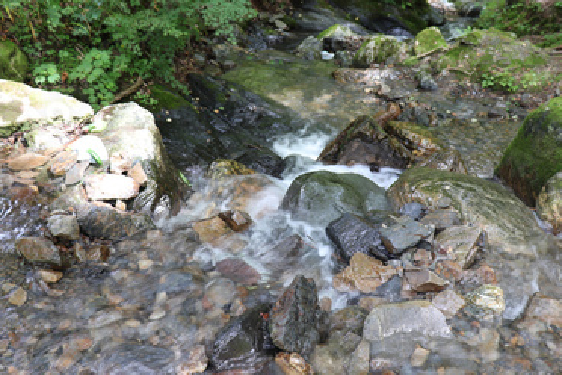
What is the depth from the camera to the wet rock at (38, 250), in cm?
333.2
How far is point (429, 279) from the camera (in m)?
3.465
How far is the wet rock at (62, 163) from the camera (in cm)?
415.6
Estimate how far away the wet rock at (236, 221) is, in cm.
432.4
